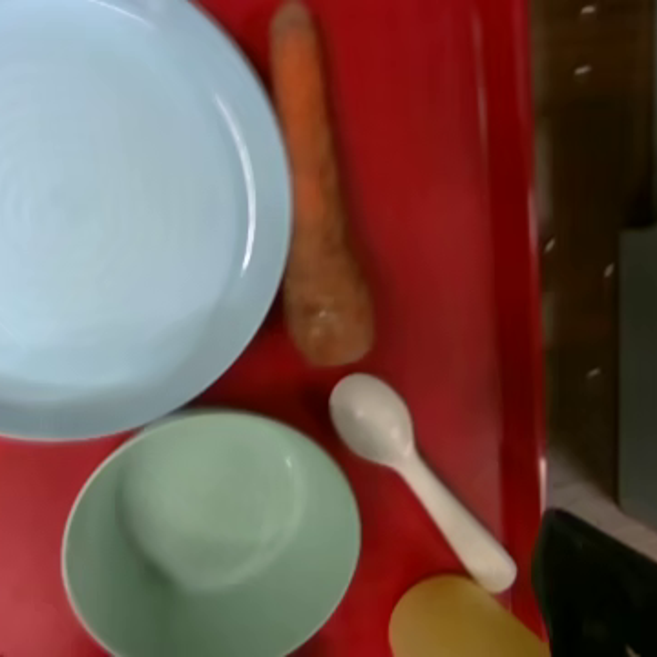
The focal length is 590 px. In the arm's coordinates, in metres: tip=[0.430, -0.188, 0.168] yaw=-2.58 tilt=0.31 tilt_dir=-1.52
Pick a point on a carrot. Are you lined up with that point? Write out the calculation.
Carrot: pixel (316, 203)
Going straight down, the gripper lands at: (200, 339)
Offset right in the picture ≈ 0.045 m
Offset up in the picture ≈ 0.057 m
Picture right, in the arm's axes = (cos(yaw), sin(yaw)) = (cos(-2.58), sin(-2.58)) = (-0.846, -0.533)
Picture up, in the arm's axes = (-sin(yaw), cos(yaw)) = (0.533, -0.846)
Move = offset right × picture right + offset up × picture up = 0.045 × (-0.846, -0.533) + 0.057 × (0.533, -0.846) = (-0.008, -0.072) m
Goal = tip + move = (0.430, -0.188) + (-0.008, -0.072) = (0.422, -0.260) m
Length of the move = √((-0.008)² + (-0.072)²) = 0.072 m
Lined up (within 0.02 m)? 0.072 ≥ 0.02, so no
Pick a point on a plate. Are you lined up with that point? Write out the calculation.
Plate: pixel (33, 203)
Going straight down, the gripper lands at: (200, 339)
Offset right in the picture ≈ -0.066 m
Offset up in the picture ≈ 0.056 m
Picture right, in the arm's axes = (cos(yaw), sin(yaw)) = (cos(-2.58), sin(-2.58)) = (-0.846, -0.533)
Picture up, in the arm's axes = (-sin(yaw), cos(yaw)) = (0.533, -0.846)
Move = offset right × picture right + offset up × picture up = -0.066 × (-0.846, -0.533) + 0.056 × (0.533, -0.846) = (0.086, -0.012) m
Goal = tip + move = (0.430, -0.188) + (0.086, -0.012) = (0.516, -0.200) m
Length of the move = √(0.086² + (-0.012)²) = 0.087 m
Lined up (within 0.02 m)? 0.087 ≥ 0.02, so no
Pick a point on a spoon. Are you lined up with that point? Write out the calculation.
Spoon: pixel (417, 477)
Going straight down, the gripper lands at: (200, 339)
Offset right in the picture ≈ 0.104 m
Offset up in the picture ≈ -0.071 m
Picture right, in the arm's axes = (cos(yaw), sin(yaw)) = (cos(-2.58), sin(-2.58)) = (-0.846, -0.533)
Picture up, in the arm's axes = (-sin(yaw), cos(yaw)) = (0.533, -0.846)
Move = offset right × picture right + offset up × picture up = 0.104 × (-0.846, -0.533) + (-0.071) × (0.533, -0.846) = (-0.126, 0.005) m
Goal = tip + move = (0.430, -0.188) + (-0.126, 0.005) = (0.304, -0.183) m
Length of the move = √((-0.126)² + 0.005²) = 0.126 m
Lined up (within 0.02 m)? 0.126 ≥ 0.02, so no
